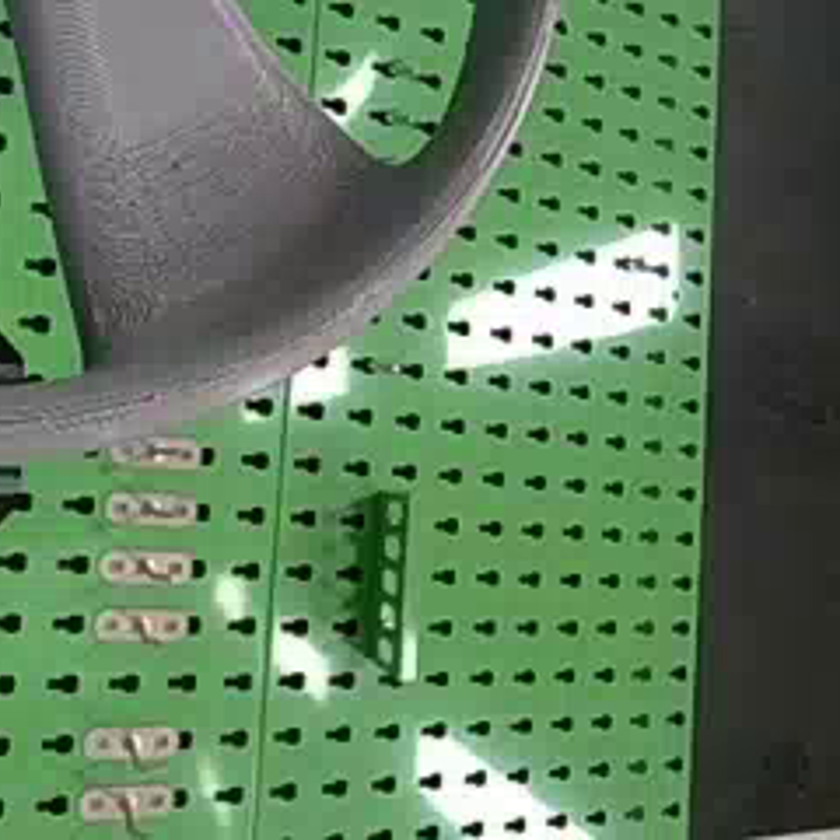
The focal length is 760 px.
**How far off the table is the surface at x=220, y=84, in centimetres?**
approximately 52.6 centimetres

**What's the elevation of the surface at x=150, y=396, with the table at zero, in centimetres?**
approximately 54.4 centimetres

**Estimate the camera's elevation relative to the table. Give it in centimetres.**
approximately 67.6 centimetres

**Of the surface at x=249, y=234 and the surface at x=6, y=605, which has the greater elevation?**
the surface at x=249, y=234

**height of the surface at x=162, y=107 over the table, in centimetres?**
approximately 52.8 centimetres

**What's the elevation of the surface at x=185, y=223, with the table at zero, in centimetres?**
approximately 52.4 centimetres

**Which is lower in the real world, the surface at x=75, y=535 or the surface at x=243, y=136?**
the surface at x=75, y=535

